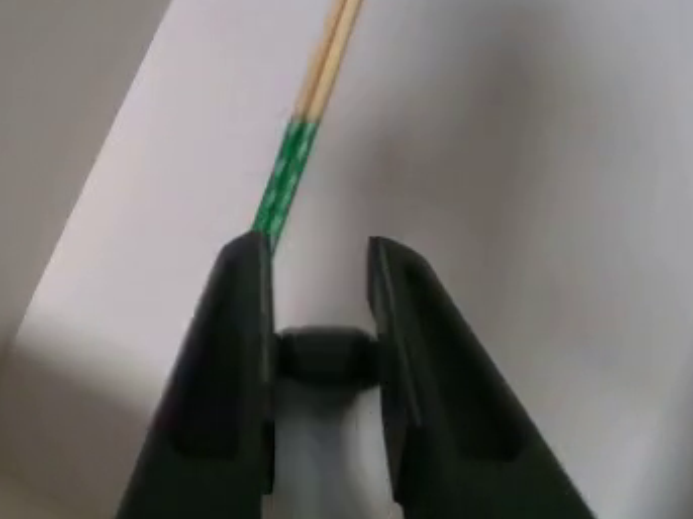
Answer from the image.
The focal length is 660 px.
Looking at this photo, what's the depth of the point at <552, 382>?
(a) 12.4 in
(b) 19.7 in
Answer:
a
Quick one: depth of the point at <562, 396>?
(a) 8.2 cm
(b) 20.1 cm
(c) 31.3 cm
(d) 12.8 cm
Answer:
c
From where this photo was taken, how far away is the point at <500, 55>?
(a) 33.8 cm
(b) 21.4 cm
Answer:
a
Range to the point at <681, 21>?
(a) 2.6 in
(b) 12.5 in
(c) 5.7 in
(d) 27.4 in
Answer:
b
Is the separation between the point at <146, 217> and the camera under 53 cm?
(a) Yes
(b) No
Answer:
a
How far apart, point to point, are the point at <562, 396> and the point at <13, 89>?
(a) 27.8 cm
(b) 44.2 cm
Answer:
a
